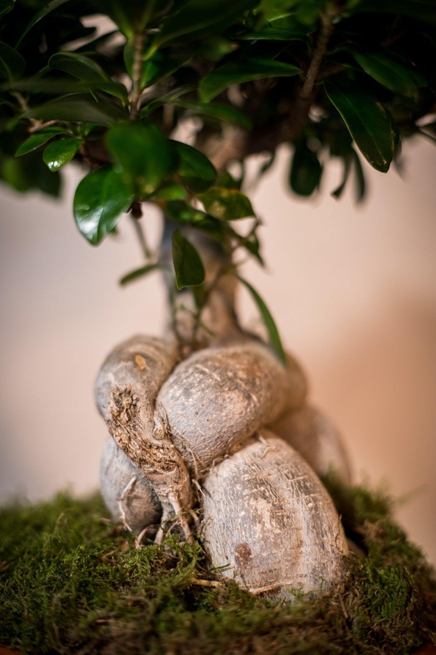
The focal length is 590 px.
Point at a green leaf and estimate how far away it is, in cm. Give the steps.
Pixel: (70, 86)
Endpoints: (2, 85), (126, 89)
Size in the image = √((126 − 2)² + (89 − 85)²) = 124 px
Physical size ≈ 4.8 cm
Distance = focal length × physical size ÷ size in the image = 590 × 4.8 ÷ 124 = 22.8 cm
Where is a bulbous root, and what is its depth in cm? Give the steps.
Pixel: (219, 459)
Endpoints: (121, 345), (327, 583)
Size in the image = √((327 − 121)² + (583 − 345)²) = 315 px
Physical size ≈ 16.2 cm
Distance = focal length × physical size ÷ size in the image = 590 × 16.2 ÷ 315 = 30.3 cm
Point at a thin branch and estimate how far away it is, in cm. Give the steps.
Pixel: (319, 50)
Endpoints: (304, 98), (332, 6)
Size in the image = √((332 − 304)² + (98 − 6)²) = 96 px
Physical size ≈ 4.2 cm
Distance = focal length × physical size ÷ size in the image = 590 × 4.2 ÷ 96 = 25.8 cm
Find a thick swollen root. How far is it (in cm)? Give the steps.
Pixel: (140, 416)
Endpoints: (124, 343), (170, 515)
Size in the image = √((170 − 124)² + (515 − 343)²) = 178 px
Physical size ≈ 9.0 cm
Distance = focal length × physical size ÷ size in the image = 590 × 9.0 ÷ 178 = 29.8 cm
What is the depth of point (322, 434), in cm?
39.8
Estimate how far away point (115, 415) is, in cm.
28.8
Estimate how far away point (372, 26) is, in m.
0.272
